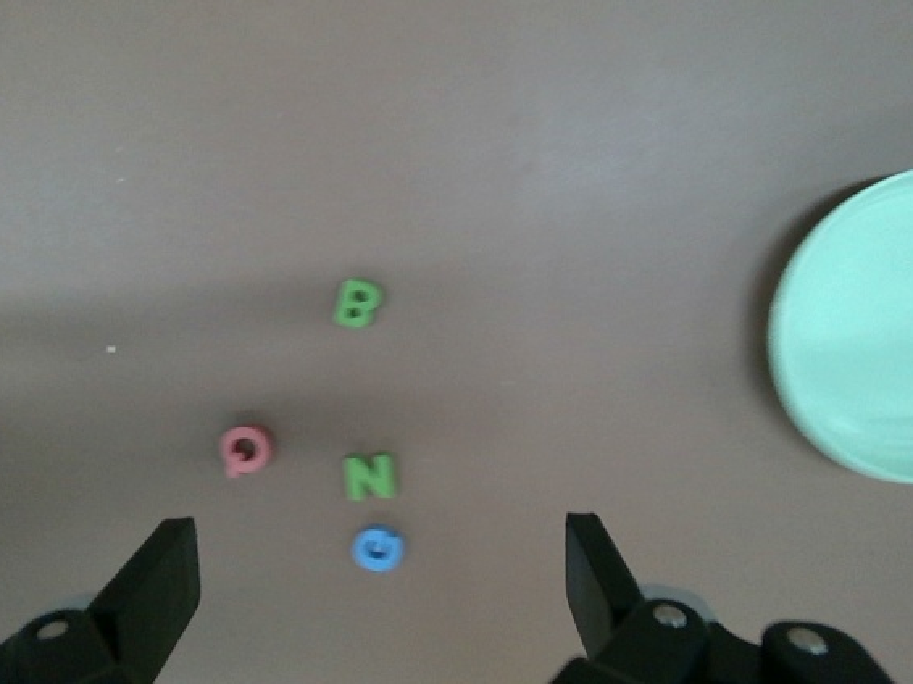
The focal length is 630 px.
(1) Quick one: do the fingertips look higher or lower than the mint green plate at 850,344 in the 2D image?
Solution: lower
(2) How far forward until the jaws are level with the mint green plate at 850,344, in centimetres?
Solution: 24.0 centimetres
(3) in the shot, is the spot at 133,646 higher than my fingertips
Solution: no
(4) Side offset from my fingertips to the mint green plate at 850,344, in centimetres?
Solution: right 29.3 centimetres
